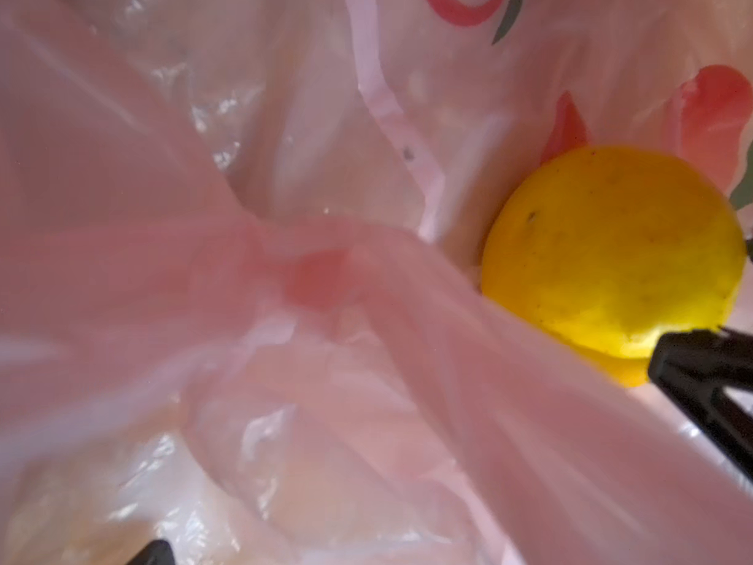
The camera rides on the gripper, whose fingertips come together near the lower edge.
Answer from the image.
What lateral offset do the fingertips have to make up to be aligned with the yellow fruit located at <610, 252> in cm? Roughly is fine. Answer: The TCP must translate sideways to align with the yellow fruit located at <610, 252>, by 8 cm right.
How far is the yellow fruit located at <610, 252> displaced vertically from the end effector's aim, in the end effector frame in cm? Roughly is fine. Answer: In tool coordinates, the vertical delta from the gripper's pointing axis to the yellow fruit located at <610, 252> is 5 cm up.
